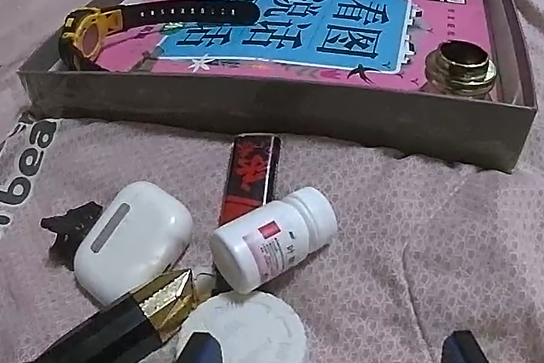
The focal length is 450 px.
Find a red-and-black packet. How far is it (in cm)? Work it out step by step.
Position in the image: (255, 152)
Opposite edges: (226, 176), (274, 185)
Span in the image = sqrt((274 - 226)^2 + (185 - 176)^2) = 49 px
Real span ≈ 2.3 cm
Depth = focal length * real span / span in the image = 450 * 2.3 / 49 = 21.1 cm
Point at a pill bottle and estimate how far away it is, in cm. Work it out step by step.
Position in the image: (251, 249)
Opposite edges: (257, 208), (291, 266)
Span in the image = sqrt((291 - 257)^2 + (266 - 208)^2) = 67 px
Real span ≈ 2.5 cm
Depth = focal length * real span / span in the image = 450 * 2.5 / 67 = 16.8 cm
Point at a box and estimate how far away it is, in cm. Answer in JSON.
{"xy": [414, 122], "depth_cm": 20.4}
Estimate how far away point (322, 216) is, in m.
0.177
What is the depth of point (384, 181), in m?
0.199
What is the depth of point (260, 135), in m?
0.210
